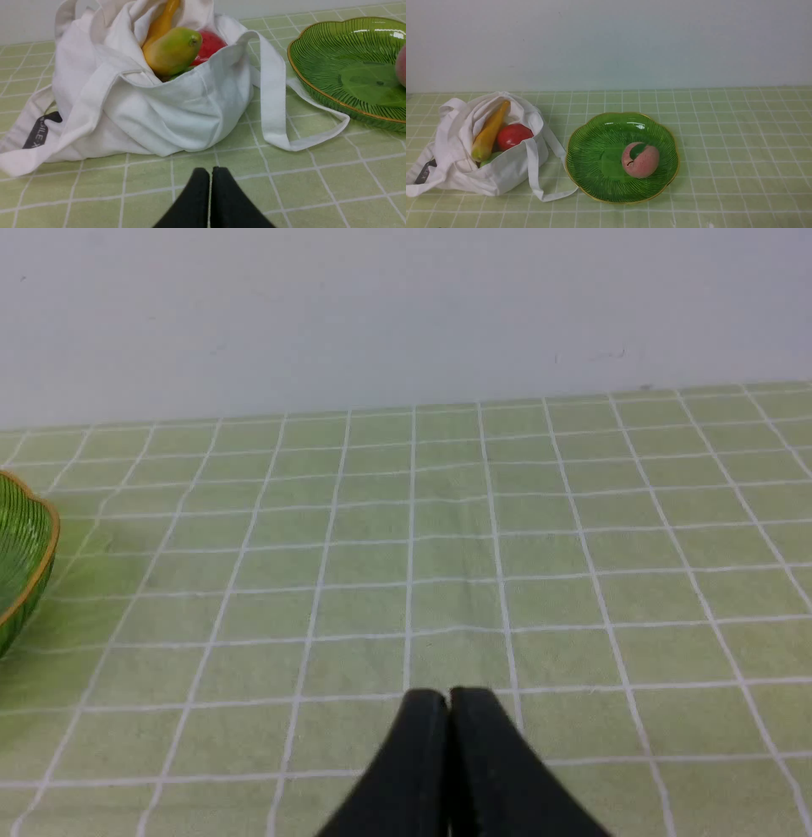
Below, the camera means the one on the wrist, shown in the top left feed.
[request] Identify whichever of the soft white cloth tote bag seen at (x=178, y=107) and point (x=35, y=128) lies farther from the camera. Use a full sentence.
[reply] Seen from the camera, of the soft white cloth tote bag seen at (x=178, y=107) and point (x=35, y=128) the further one is point (x=35, y=128).
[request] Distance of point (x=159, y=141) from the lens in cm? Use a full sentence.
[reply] The z-distance from the camera to point (x=159, y=141) is 29.5 centimeters.
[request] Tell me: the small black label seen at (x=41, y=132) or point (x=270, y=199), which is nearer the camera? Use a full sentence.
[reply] Measured from the camera, the closer of the small black label seen at (x=41, y=132) and point (x=270, y=199) is point (x=270, y=199).
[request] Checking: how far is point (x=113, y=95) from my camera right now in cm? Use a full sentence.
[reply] Point (x=113, y=95) sits 26.1 centimeters from the camera.
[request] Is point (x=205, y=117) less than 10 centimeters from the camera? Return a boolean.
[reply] False
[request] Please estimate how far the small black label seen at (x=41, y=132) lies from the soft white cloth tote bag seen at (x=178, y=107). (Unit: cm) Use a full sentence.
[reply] Taking depth into account, the small black label seen at (x=41, y=132) and the soft white cloth tote bag seen at (x=178, y=107) are 17.7 centimeters apart.
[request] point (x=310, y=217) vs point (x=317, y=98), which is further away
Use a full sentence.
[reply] Measured from the camera, the farther of point (x=310, y=217) and point (x=317, y=98) is point (x=317, y=98).
